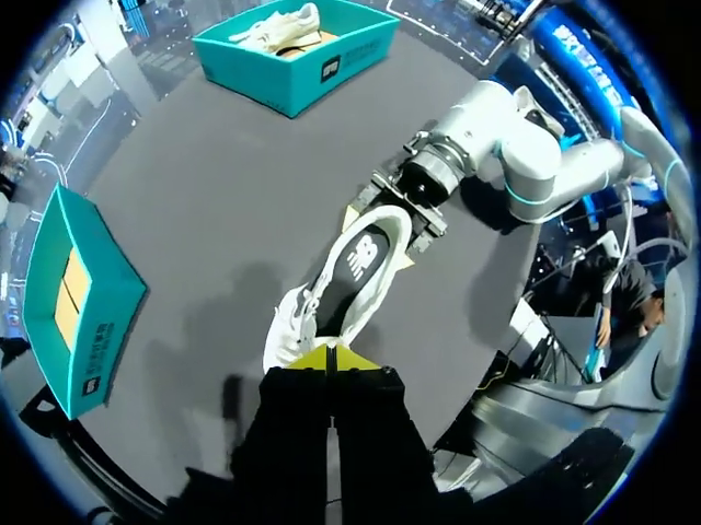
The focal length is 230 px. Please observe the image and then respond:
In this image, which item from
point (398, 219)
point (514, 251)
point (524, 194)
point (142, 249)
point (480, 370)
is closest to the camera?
point (398, 219)

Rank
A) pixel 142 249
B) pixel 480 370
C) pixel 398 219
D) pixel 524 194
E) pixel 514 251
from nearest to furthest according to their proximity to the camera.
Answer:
pixel 398 219, pixel 524 194, pixel 142 249, pixel 480 370, pixel 514 251

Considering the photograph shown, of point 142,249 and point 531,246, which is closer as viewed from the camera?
point 142,249

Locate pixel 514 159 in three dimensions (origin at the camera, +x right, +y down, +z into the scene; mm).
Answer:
(249, -149, 244)

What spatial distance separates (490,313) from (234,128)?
615 millimetres

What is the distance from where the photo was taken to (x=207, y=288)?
319mm

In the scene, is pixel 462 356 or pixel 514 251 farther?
pixel 514 251

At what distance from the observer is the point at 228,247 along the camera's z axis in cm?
33.3

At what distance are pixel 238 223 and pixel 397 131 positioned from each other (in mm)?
348

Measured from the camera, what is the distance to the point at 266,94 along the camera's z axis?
33.5 centimetres

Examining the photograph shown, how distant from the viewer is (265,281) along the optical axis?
33.5 centimetres

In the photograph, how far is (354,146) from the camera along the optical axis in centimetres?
38.6

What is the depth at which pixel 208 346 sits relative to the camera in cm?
30.7

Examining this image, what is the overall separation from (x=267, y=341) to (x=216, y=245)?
0.565 feet

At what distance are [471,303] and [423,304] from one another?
0.107 metres

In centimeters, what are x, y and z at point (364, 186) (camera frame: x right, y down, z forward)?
(3.7, -12.8, 37.8)

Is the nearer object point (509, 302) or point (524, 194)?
point (524, 194)

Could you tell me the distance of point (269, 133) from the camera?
1.202 feet

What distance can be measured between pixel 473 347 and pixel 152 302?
23.23 inches

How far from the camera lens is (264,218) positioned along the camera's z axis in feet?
1.138

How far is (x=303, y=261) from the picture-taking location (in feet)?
1.139

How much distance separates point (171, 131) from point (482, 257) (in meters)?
0.700

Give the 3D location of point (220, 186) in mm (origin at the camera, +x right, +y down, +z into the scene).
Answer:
(-207, -128, 342)
